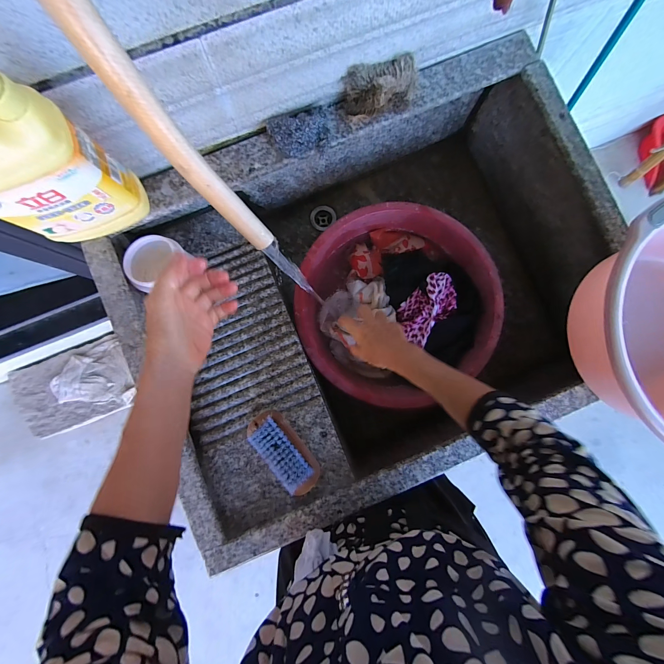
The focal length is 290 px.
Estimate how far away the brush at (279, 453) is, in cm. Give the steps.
Edges: (256, 416), (311, 489)
Physical size across the line of sight: about 14.2 cm
Size in the image = sqrt((311 - 256)^2 + (489 - 416)^2) = 91 px
Depth = focal length * physical size / size in the image = 290 * 14.2 / 91 = 45.3 cm
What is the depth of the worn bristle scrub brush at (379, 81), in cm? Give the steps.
Edges: (342, 80), (416, 80)
Physical size across the line of sight: about 11.3 cm
Size in the image = 416 - 342 = 74 px
Depth = focal length * physical size / size in the image = 290 * 11.3 / 74 = 44.3 cm
